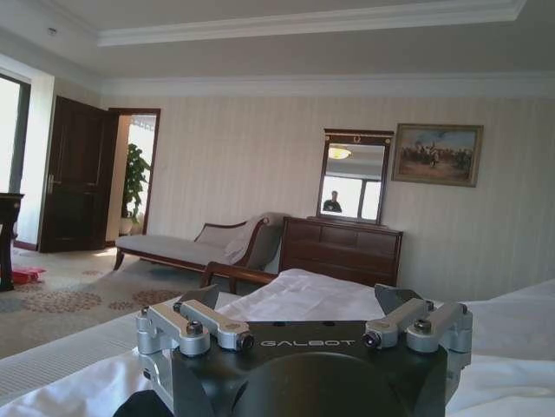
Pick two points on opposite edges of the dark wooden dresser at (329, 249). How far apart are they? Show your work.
Physical span ≈ 111.4 cm
Endpoints: (282, 244), (398, 258)
Span in the image = √((398 − 282)² + (258 − 244)²) = 117 px
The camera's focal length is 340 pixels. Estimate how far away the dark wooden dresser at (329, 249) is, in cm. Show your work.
Distance from the camera = focal length × physical span ÷ span in the image = 340 × 111.4 ÷ 117 = 323.7 cm
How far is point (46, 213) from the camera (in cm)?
415.7
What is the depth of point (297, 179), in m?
3.912
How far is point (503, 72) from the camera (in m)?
3.198
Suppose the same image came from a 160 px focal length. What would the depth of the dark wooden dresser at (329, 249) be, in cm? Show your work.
Distance from the camera = focal length × physical span ÷ span in the image = 160 × 111.4 ÷ 117 = 152.3 cm
